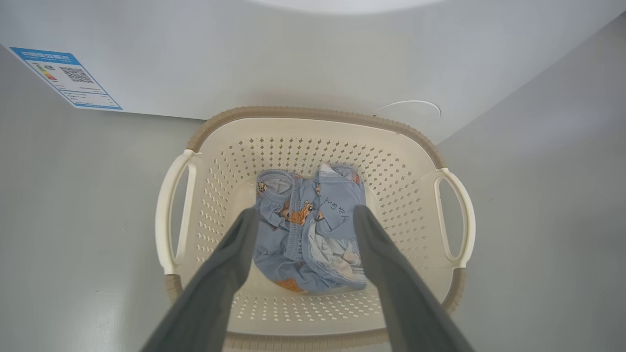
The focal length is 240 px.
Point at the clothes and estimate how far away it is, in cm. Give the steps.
Location: (308, 239)
Opposite edges: (309, 178), (310, 293)
Span in the image = sqrt((310 - 309)**2 + (293 - 178)**2) = 115 px
True span ~ 15.0 cm
Distance = focal length * true span / span in the image = 240 * 15.0 / 115 = 31.3 cm
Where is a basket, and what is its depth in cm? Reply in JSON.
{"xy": [313, 114], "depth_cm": 27.2}
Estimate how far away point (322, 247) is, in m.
0.315
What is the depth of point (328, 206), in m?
0.323
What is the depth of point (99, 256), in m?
0.297
